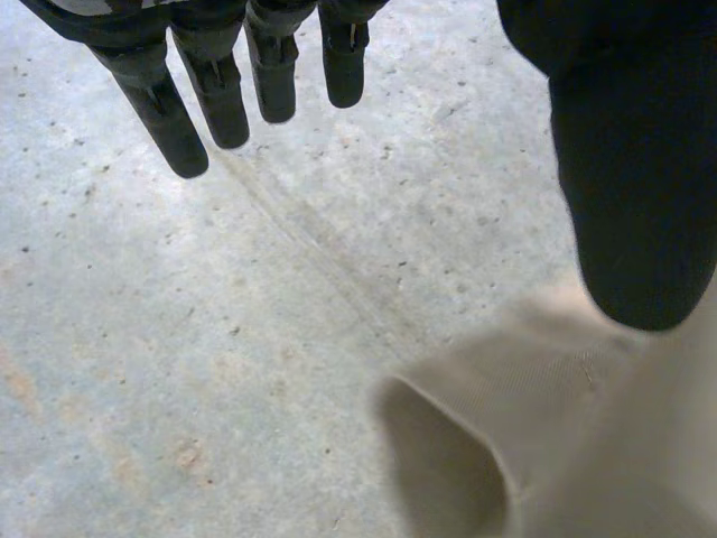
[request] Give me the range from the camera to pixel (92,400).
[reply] 476 mm
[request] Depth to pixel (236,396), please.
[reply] 487 mm
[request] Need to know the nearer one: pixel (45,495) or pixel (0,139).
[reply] Pixel (45,495)
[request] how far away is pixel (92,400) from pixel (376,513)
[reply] 329 mm
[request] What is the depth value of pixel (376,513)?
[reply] 447 mm
